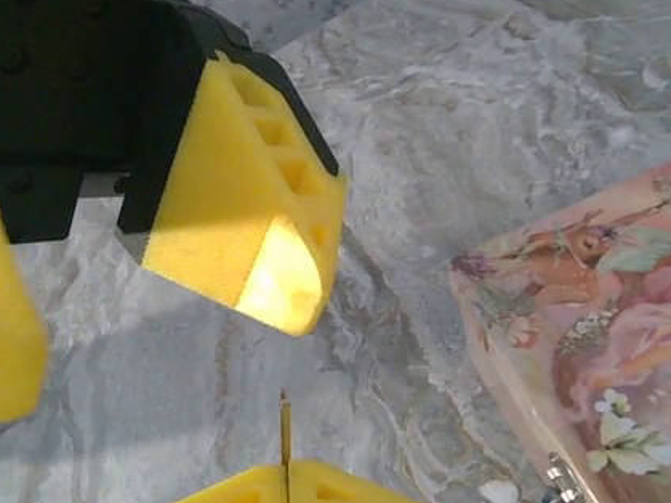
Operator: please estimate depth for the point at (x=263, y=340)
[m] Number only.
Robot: 0.444
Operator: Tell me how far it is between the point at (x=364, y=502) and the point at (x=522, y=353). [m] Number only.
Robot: 0.229
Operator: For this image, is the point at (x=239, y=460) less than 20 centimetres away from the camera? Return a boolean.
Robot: False
